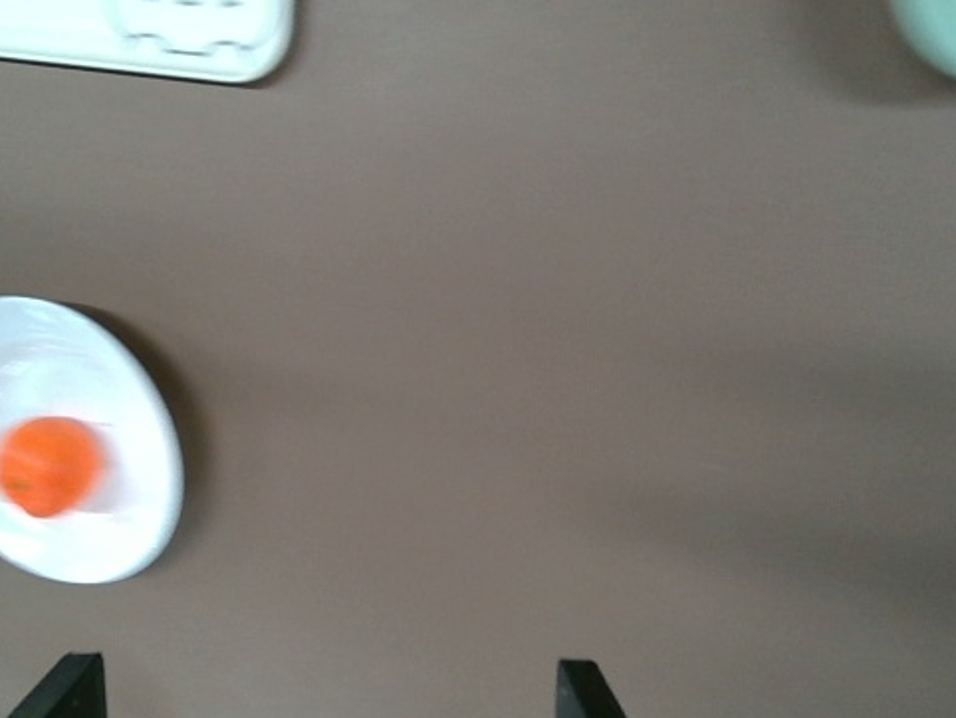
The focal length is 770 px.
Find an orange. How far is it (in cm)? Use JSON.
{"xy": [50, 465], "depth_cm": 53.8}
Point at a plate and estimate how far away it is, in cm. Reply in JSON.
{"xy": [125, 524], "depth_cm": 59.6}
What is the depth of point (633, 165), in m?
0.425
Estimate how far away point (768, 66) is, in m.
0.392
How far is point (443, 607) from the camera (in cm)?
54.7
